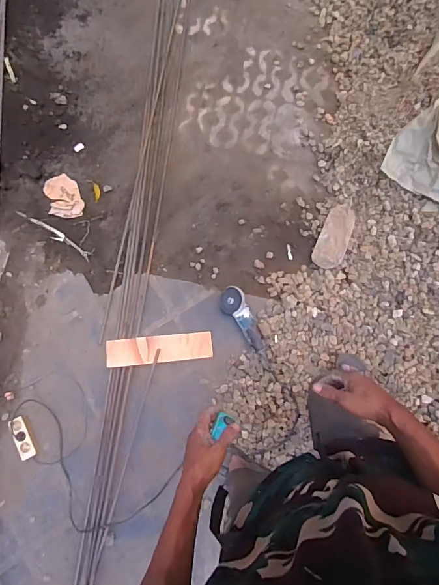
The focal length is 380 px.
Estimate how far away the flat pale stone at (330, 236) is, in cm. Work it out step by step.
Opposite edges: (347, 204), (321, 268)
Actual span ≈ 29.3 cm
Apparent span = √((347 − 321)² + (268 − 204)²) = 69 px
Depth = focal length × actual span / apparent span = 380 × 29.3 / 69 = 161.4 cm
